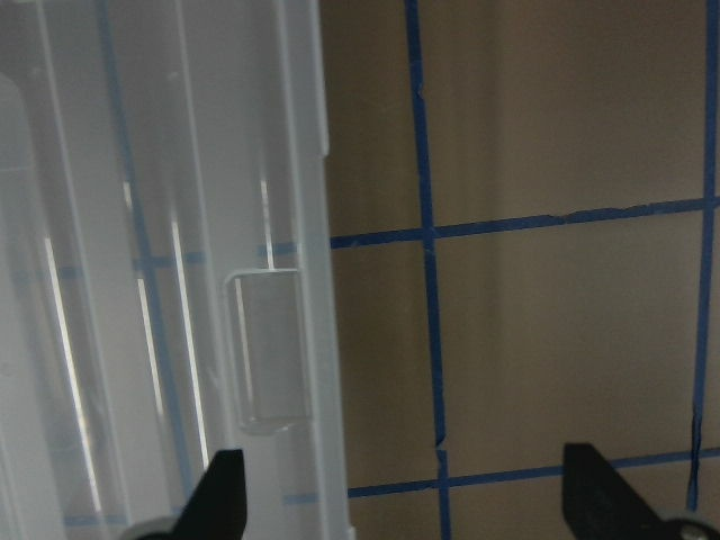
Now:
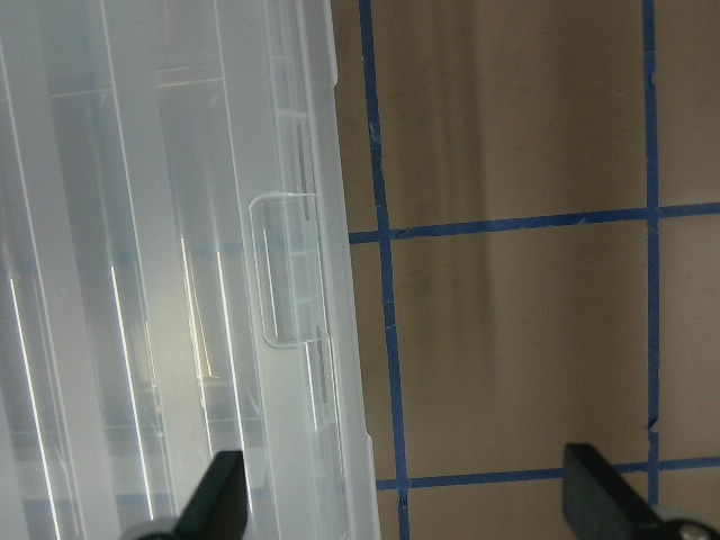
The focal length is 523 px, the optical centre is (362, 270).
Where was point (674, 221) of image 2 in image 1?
[450, 240]
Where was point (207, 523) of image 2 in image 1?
on the gripper
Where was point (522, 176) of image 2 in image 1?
[287, 197]
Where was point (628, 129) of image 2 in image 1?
[395, 146]
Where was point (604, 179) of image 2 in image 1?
[374, 199]
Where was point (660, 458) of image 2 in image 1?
[453, 474]
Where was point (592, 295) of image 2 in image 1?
[371, 318]
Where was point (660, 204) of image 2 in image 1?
[435, 223]
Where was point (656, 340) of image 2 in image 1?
[440, 361]
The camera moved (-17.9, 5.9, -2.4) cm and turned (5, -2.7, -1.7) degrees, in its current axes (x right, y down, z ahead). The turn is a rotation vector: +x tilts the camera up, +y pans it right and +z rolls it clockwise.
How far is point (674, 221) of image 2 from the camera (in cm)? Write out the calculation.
Same point in image 1: (450, 240)
Lens distortion: small
Without the rotation = (450, 240) rotated by (-5, 2.7, 1.7) degrees = (476, 289)
Disparity in x = 476 - 674 = -198 px
Pixels from centre = 476 - 362 = 114 px
Depth = (focal length · move right - pixels from centre · move ahead) / disparity = (523 · (-17.9) - 114 · (-2.4)) / (-198) = (-9361.7 - (-273.6)) / (-198) = -9088.1 / (-198) = 45.9 cm
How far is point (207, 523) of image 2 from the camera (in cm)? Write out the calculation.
Same point in image 1: it moves with the camera, so can't triangulate
Depth by eye ≈ 11.1 cm
